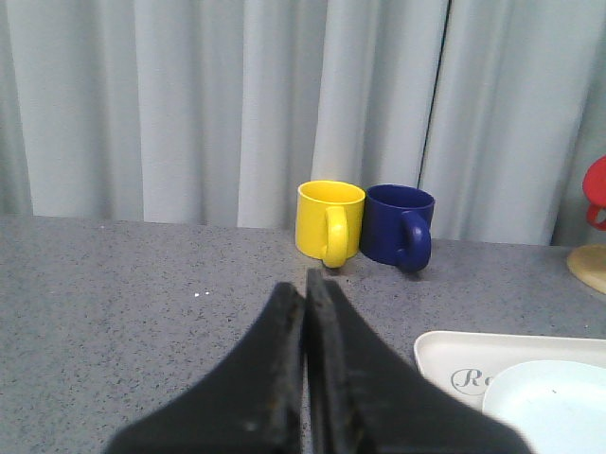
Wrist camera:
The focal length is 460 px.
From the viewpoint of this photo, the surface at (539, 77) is 60.3 centimeters away.
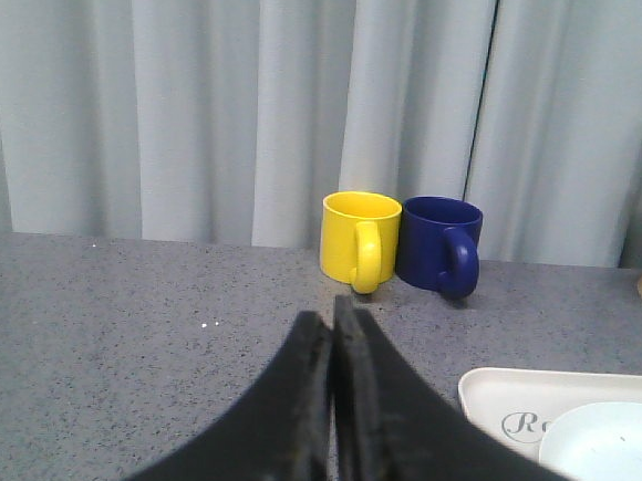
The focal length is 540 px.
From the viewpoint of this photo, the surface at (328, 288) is 59.4 centimeters away.
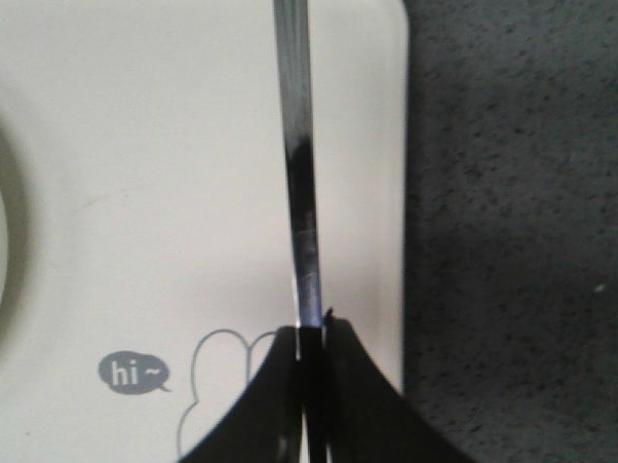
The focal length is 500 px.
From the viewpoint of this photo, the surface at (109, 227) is 22.5 centimeters away.
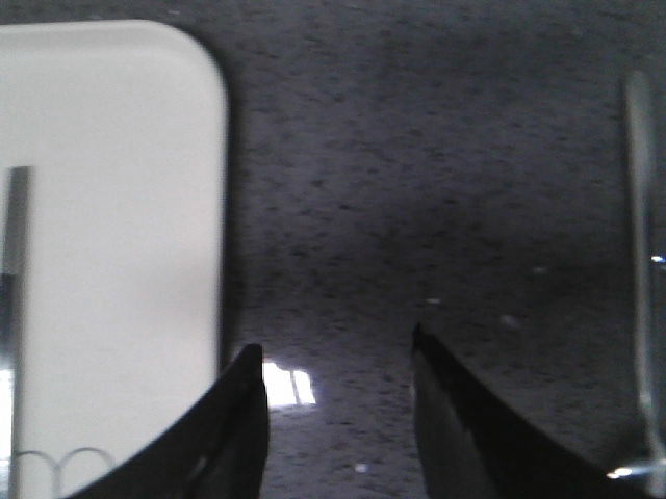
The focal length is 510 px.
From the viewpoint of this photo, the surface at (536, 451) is 7.0 centimeters away.
